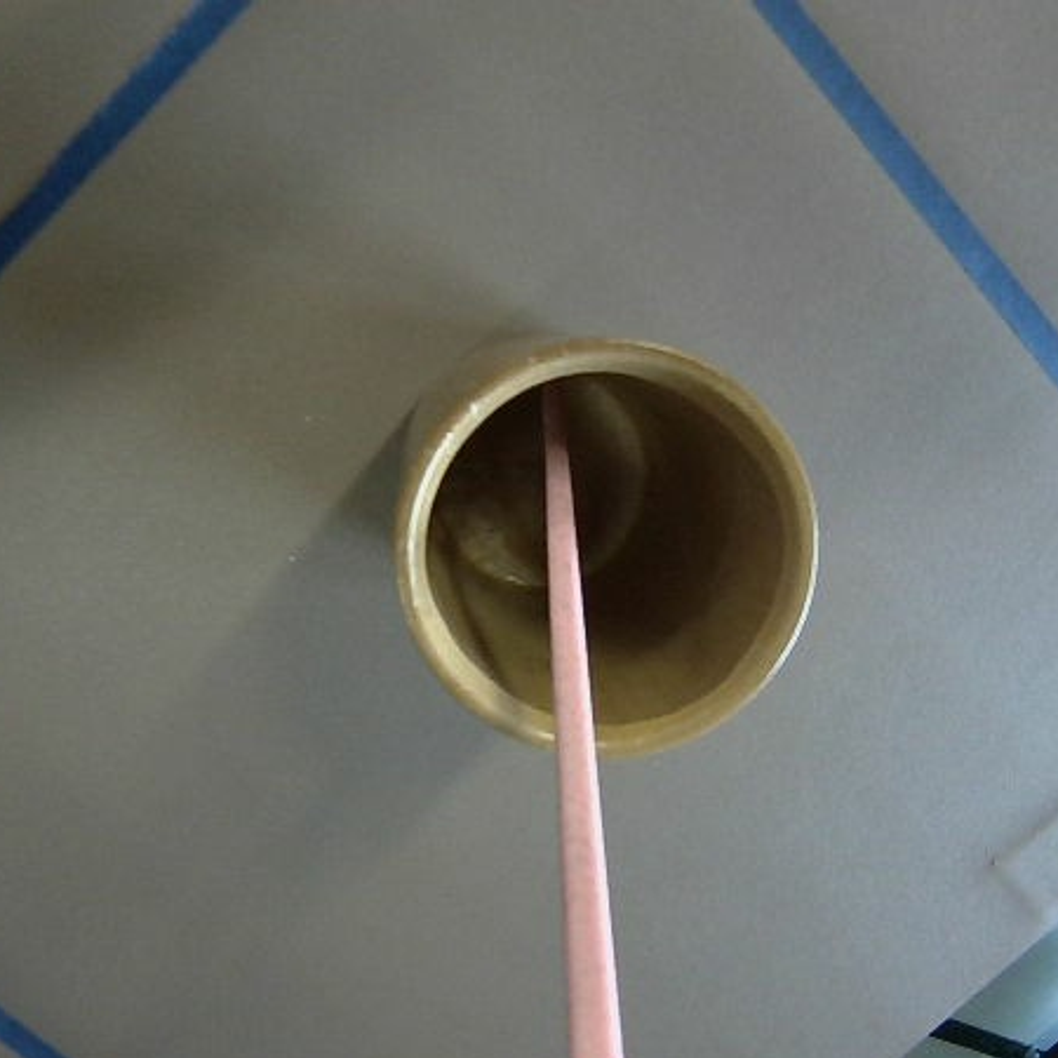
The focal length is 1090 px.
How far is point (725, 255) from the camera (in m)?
0.33
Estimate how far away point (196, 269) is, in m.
0.32
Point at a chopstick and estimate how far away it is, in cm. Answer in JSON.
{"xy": [572, 777], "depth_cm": 17.0}
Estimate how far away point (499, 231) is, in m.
0.32
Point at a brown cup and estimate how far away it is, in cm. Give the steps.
Position in the image: (777, 541)
Endpoints: (394, 526), (815, 568)
Size in pixels = sqrt((815 - 394)^2 + (568 - 526)^2) = 423 px
Real size: about 8.8 cm
Distance from the camera = focal length * real size / size in pixels = 1090 * 8.8 / 423 = 22.7 cm
